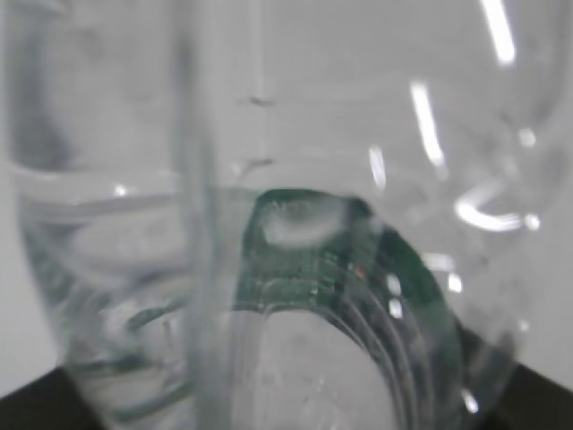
pixel column 502, row 416 camera distance (inches)	2.4
estimated depth of pixel column 5, row 304 (inches)	11.9
measured distance pixel column 5, row 304 to pixel column 502, row 416 (inches)	13.1
nearer item, pixel column 24, row 357 vs pixel column 527, row 404	pixel column 527, row 404
estimated 3D distance, pixel column 527, row 404 to pixel column 19, row 354 (inches)	13.9
nearer to lens (pixel column 520, row 410 / pixel column 33, row 357)	pixel column 520, row 410
